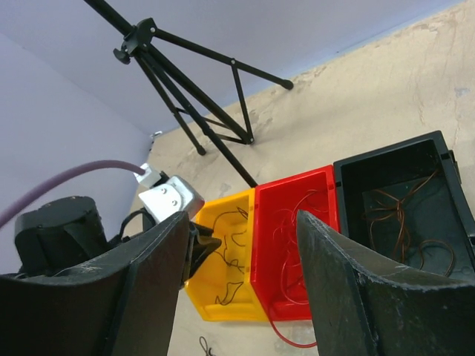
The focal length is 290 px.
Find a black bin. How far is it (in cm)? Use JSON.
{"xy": [416, 168], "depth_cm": 34.8}
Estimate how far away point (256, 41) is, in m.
0.616
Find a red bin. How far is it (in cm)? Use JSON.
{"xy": [276, 268], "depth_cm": 40.5}
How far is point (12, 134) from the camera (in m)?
0.682
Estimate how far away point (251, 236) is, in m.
0.400
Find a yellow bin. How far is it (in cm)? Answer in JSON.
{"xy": [220, 291], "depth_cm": 47.6}
